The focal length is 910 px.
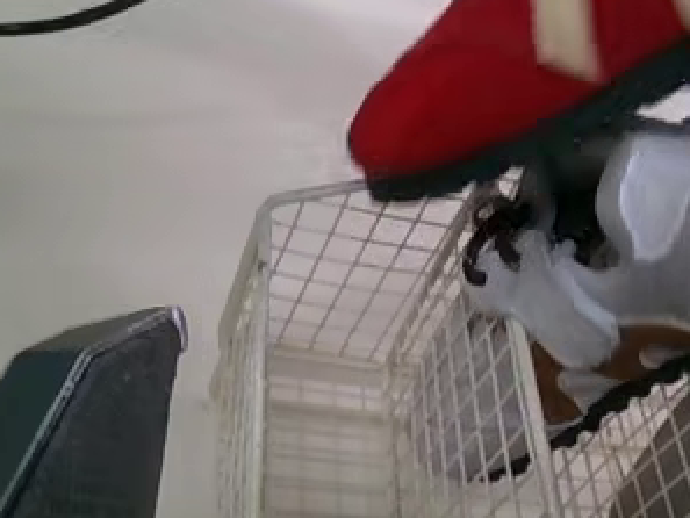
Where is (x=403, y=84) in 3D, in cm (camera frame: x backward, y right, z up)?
(-21.3, 1.4, 4.1)

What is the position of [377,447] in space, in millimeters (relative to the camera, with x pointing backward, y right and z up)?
(-367, 13, -76)

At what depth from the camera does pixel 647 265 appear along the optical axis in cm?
20.6

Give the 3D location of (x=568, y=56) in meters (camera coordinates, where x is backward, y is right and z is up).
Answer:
(-0.183, 0.045, 0.041)

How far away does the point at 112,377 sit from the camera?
0.269 feet

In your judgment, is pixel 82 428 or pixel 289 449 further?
pixel 289 449

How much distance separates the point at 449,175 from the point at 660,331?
0.07 m

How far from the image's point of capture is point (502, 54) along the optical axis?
192 millimetres

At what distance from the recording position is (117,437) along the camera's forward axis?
3.26 inches

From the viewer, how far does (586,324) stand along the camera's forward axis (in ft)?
0.73

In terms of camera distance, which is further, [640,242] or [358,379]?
[358,379]

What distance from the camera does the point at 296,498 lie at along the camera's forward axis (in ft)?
1.12

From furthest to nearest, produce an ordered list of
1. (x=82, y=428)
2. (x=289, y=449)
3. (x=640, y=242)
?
(x=289, y=449) → (x=640, y=242) → (x=82, y=428)

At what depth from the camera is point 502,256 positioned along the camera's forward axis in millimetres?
244

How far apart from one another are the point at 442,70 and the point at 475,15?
0.01 metres

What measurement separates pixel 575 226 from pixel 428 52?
58 mm

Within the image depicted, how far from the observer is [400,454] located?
36.8 centimetres

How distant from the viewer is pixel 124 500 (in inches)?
3.29

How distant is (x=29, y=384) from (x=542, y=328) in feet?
0.57

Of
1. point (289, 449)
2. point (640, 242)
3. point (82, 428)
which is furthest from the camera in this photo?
point (289, 449)

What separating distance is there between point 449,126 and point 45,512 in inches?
6.00
